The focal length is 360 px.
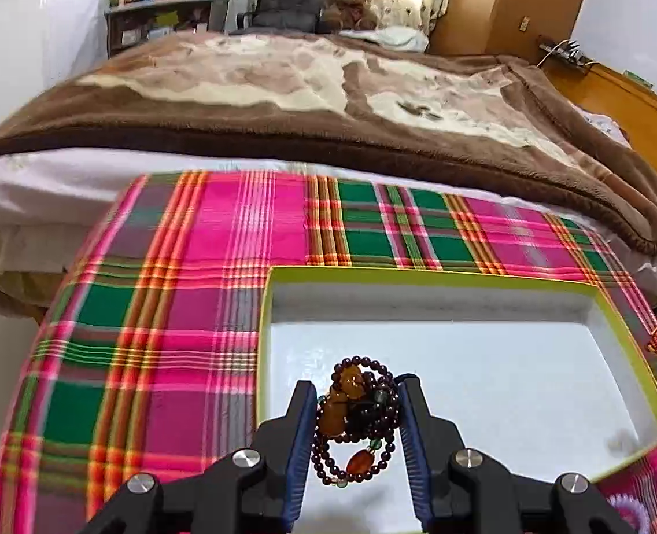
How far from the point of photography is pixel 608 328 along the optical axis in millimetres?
230

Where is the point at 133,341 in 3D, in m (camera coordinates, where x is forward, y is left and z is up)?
(0.190, 0.119, -0.042)

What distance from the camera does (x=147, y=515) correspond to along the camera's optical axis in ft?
0.17

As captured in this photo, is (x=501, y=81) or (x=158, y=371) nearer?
(x=158, y=371)

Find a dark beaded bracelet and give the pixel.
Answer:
[354, 421]

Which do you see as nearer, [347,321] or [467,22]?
[347,321]

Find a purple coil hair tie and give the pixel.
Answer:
[628,511]

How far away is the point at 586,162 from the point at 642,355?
0.81 meters

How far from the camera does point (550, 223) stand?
36.8cm

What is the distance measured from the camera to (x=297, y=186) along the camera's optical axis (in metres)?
0.33

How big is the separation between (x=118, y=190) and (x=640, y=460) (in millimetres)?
600

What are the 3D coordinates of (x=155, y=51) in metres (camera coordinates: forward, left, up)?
(0.846, 0.534, 0.663)

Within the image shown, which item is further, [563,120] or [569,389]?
[563,120]

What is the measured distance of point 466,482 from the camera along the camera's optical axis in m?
0.06

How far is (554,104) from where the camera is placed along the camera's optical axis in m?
1.07

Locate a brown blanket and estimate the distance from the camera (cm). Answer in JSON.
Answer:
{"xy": [304, 91], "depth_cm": 73.4}

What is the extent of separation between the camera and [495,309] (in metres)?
0.24

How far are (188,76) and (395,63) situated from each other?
927 mm

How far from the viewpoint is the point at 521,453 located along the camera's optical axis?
6.52 inches

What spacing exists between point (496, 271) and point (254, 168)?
31.1 centimetres
